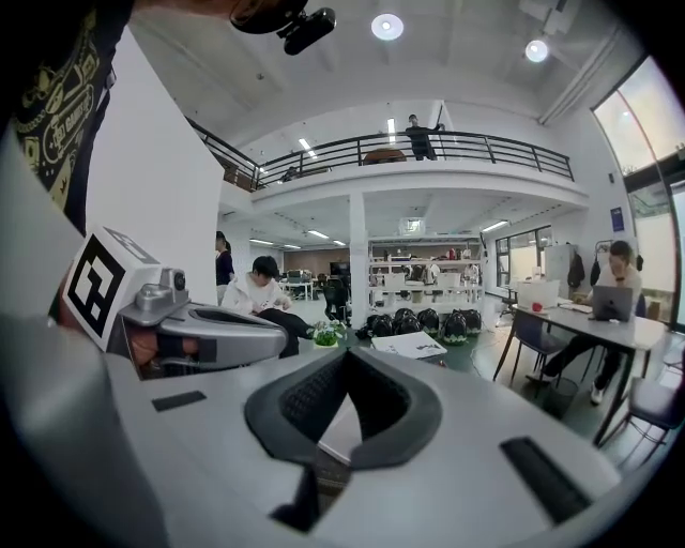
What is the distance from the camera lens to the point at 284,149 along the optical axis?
16.650 feet

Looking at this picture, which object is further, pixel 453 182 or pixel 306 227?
pixel 306 227

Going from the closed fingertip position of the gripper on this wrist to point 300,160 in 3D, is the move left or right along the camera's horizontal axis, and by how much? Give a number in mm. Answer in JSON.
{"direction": "left", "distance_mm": 1029}

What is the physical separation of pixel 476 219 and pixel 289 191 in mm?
5402

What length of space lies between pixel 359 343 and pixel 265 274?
5.161ft

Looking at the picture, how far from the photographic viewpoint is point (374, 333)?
2042 mm

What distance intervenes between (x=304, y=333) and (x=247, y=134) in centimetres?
559.0

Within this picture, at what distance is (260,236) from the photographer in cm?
588.9

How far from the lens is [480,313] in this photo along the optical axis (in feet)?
6.904

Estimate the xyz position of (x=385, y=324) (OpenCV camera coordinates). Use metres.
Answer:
(0.490, 0.711, 1.961)

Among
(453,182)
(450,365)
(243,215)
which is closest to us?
(450,365)

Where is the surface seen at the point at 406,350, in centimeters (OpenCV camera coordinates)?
(23.0, 32.0, 57.2)

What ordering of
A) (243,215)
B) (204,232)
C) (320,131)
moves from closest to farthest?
(204,232) < (243,215) < (320,131)

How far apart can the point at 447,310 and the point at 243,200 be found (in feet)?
14.909

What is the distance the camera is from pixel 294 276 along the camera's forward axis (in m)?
6.439

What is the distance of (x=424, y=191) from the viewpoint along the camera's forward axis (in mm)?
2425

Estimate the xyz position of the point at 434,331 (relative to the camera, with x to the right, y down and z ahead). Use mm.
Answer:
(1295, 932, 2155)

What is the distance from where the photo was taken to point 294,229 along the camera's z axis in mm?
5006

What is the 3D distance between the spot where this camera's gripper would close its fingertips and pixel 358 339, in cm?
239.9

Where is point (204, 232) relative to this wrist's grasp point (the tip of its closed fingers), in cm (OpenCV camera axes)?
(-118.8, -35.8, 96.7)

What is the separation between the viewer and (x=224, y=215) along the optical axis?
3686 millimetres

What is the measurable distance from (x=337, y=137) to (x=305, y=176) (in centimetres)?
299.7

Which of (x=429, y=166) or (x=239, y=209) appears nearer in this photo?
(x=429, y=166)

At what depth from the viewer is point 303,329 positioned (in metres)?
1.268

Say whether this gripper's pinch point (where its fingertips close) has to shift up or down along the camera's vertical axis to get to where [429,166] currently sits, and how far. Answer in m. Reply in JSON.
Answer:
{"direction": "up", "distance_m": 1.714}

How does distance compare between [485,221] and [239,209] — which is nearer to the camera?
[239,209]

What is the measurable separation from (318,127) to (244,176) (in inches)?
118.39
